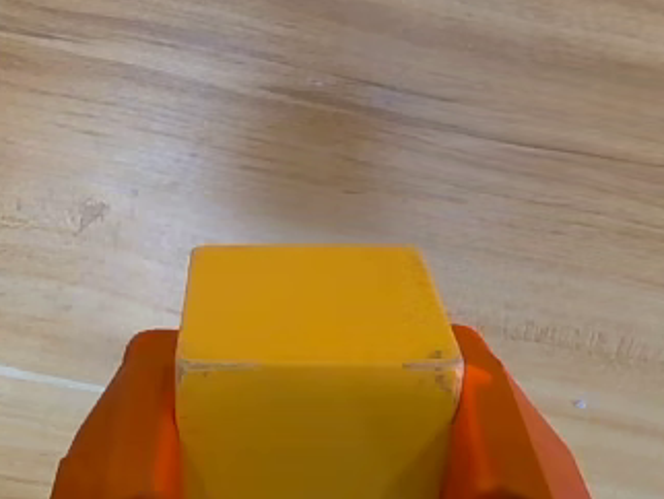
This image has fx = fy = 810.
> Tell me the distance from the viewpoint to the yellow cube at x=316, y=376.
Maybe 117mm.
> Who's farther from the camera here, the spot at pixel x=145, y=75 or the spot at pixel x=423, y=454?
Looks like the spot at pixel x=145, y=75.
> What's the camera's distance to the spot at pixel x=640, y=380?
Approximately 244mm.
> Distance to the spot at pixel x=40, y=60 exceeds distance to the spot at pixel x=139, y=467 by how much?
Close to 102mm.
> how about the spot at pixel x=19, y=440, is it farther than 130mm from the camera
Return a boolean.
true
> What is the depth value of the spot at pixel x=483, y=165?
The camera is 223mm from the spot at pixel x=483, y=165.
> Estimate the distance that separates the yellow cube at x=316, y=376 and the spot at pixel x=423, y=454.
Somewhere around 22mm.
